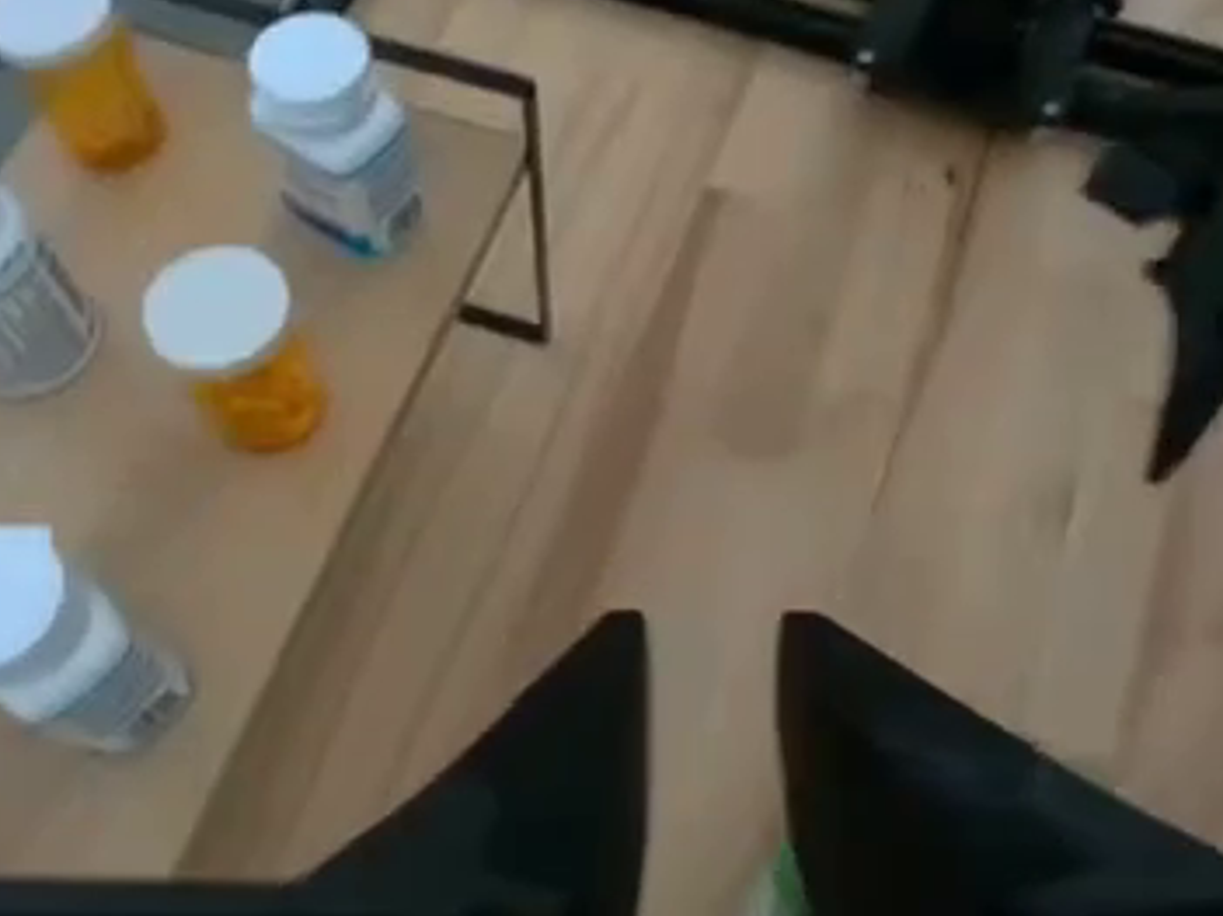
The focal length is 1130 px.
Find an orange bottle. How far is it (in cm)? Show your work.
Position in the image: (50, 29)
Opposite edges: (34, 89), (130, 40)
Apparent size = sqrt((130 - 34)^2 + (89 - 40)^2) = 108 px
Physical size ≈ 3.8 cm
Depth = focal length * physical size / apparent size = 1130 * 3.8 / 108 = 39.8 cm
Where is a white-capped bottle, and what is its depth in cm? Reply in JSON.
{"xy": [22, 625], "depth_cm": 28.5}
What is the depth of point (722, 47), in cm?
67.6
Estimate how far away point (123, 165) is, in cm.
44.4
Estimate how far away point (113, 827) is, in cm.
34.0
